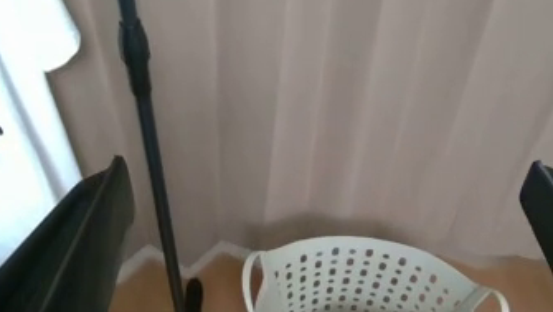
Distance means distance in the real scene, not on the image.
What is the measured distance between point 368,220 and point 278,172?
296 mm

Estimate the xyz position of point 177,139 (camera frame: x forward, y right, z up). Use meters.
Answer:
(1.072, -0.191, 0.032)

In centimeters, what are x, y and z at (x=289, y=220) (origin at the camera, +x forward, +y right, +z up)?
(128.8, 3.5, -15.5)

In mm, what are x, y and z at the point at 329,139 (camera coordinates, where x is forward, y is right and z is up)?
(1113, 112, 33)

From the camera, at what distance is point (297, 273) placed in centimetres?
108.2

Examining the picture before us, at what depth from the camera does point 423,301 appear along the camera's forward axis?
43.08 inches

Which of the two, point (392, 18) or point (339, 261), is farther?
point (339, 261)

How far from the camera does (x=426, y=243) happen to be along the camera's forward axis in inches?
54.95

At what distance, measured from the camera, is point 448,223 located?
4.401 feet

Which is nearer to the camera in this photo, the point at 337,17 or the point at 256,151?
the point at 337,17

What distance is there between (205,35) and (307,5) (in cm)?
18.6

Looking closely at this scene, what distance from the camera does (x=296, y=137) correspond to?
3.590 feet

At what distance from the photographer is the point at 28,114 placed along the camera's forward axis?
31.54 inches

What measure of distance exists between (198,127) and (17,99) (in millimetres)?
378

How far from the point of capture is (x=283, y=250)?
3.293ft

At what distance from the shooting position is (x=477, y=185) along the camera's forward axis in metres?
1.23

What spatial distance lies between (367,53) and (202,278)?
2.390ft

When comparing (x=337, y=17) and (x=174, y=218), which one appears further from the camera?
(x=174, y=218)

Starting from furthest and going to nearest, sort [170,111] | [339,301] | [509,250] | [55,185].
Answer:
[509,250]
[339,301]
[170,111]
[55,185]

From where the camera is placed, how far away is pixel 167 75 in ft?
3.17

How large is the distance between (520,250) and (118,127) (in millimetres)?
1077

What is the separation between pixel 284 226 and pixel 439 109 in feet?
1.52

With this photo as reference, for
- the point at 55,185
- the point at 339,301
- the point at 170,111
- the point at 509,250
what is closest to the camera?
the point at 55,185
